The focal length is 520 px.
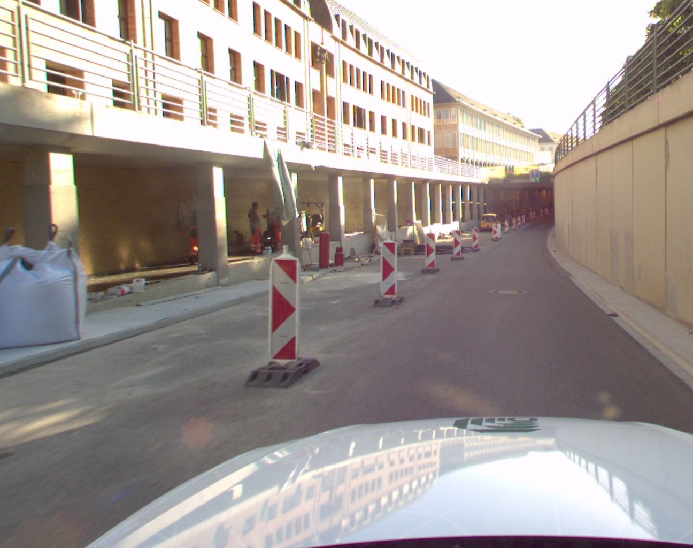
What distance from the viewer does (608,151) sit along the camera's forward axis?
415 inches

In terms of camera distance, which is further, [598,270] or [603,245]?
[598,270]

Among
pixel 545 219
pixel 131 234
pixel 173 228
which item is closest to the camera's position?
pixel 131 234

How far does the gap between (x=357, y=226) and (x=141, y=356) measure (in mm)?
30459

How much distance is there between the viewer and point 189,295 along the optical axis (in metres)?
11.8

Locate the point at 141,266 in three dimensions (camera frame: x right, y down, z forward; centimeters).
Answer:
(-548, -32, 1713)

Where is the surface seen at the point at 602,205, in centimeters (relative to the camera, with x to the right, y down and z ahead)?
(625, -161, 1150)

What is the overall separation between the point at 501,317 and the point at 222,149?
7.30 m

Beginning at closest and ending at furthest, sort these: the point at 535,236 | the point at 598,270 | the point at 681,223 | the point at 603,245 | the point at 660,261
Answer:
the point at 681,223 < the point at 660,261 < the point at 603,245 < the point at 598,270 < the point at 535,236

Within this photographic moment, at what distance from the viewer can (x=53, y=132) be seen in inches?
331

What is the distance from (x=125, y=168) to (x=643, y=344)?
14612 mm

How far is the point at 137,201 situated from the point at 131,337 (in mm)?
9841

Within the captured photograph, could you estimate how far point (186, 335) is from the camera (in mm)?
8035

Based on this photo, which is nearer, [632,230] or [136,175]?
[632,230]

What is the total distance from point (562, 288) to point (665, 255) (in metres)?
4.14

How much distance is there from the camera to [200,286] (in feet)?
40.6

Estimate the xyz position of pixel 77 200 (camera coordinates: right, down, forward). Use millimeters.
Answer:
(-3880, -1178, 9294)

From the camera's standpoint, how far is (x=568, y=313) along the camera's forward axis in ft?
26.0

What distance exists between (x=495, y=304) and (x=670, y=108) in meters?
4.51

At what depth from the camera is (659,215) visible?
705 cm

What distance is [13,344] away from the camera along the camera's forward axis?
754 cm

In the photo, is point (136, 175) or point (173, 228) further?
point (173, 228)

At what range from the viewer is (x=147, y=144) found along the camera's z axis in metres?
10.2
